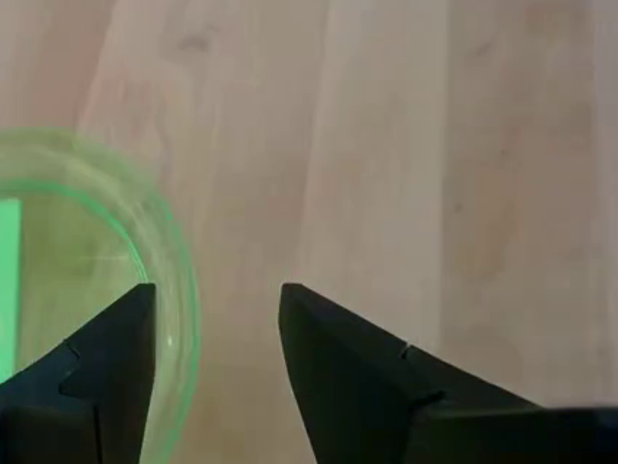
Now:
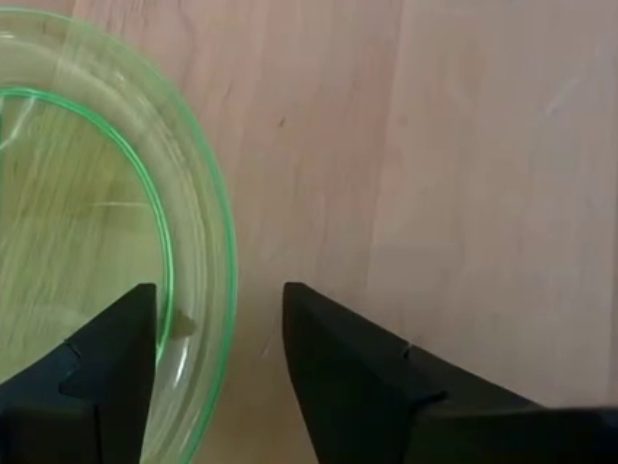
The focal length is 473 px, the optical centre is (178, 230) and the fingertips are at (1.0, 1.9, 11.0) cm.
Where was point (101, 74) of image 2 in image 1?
[100, 174]
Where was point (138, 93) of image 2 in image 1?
[128, 188]
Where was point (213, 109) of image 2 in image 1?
[182, 203]
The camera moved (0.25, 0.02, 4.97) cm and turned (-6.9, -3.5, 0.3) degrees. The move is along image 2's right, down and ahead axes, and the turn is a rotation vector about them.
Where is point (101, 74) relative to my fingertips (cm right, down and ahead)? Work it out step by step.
In image 1: (100, 174)
Lens distortion: small
Without the rotation = (100, 174) rotated by (6.9, 3.5, -0.3) degrees = (128, 116)
Parallax in y = 116 − 74 = 42 px
Pixels from centre = 116 − 230 = -114 px
Depth = (focal length × move down − pixels from centre × move ahead) / parallax = (473 × 0.02 − (-114) × 4.97) / 42 = (9.46 − (-566.58)) / 42 = 576.04 / 42 = 13.7 cm
Right of the camera = (x − centre x) × depth / focal length = (101 − 178) × 13.7 / 473 = -2.2 cm
Down from the camera = (y − centre y) × depth / focal length = (74 − 230) × 13.7 / 473 = -4.5 cm
From the fingertips = (right, down, depth) − fingertips = (-2.2, -4.5, 13.7) − (1.0, 1.9, 11.0) = (-3.2, -6.4, 2.7) cm
Is that point where the fingertips would close? no
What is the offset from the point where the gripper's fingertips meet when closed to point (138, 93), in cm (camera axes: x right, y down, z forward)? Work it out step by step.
In image 1: (128, 188)
Lens distortion: small
Without the rotation = (128, 188) rotated by (6.9, 3.5, -0.3) degrees = (156, 130)
Parallax in y = 130 − 93 = 37 px
Pixels from centre = 130 − 230 = -100 px
Depth = (focal length × move down − pixels from centre × move ahead) / parallax = (473 × 0.02 − (-100) × 4.97) / 37 = (9.46 − (-497)) / 37 = 506.46 / 37 = 13.7 cm
Right of the camera = (x − centre x) × depth / focal length = (138 − 178) × 13.7 / 473 = -1.2 cm
Down from the camera = (y − centre y) × depth / focal length = (93 − 230) × 13.7 / 473 = -4.0 cm
From the fingertips = (right, down, depth) − fingertips = (-1.2, -4.0, 13.7) − (1.0, 1.9, 11.0) = (-2.2, -5.9, 2.7) cm
Is that point where the fingertips would close? no
